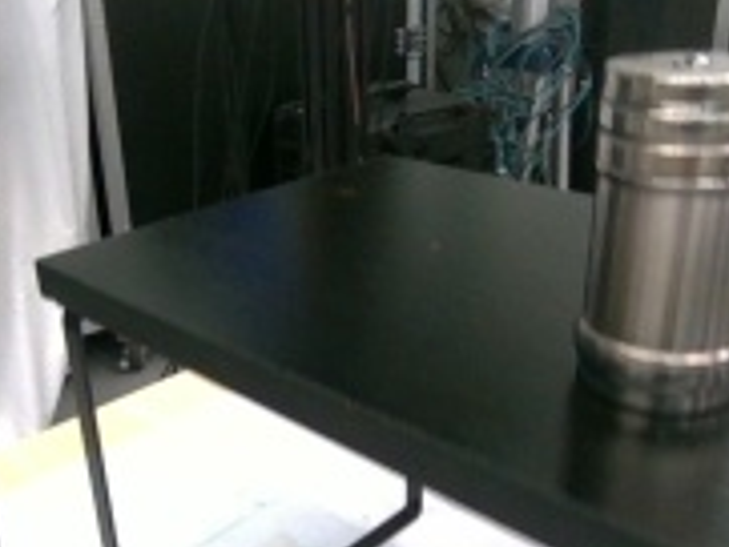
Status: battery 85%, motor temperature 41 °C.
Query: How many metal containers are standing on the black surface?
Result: There is one metal container on it.
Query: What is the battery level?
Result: The battery level is 85%.
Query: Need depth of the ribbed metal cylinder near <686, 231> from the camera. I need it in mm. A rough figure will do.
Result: 197 millimeters
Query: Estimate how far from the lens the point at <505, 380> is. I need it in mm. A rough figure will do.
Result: 230 millimeters
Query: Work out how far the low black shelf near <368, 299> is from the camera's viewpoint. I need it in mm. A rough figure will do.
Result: 281 millimeters
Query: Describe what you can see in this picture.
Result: A shiny metal container stands on a black table-like surface with thin black legs, with cables and dark equipment in the background.
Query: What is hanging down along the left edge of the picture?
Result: White, cloth-like material
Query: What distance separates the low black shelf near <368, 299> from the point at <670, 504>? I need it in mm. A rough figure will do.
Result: 126 millimeters
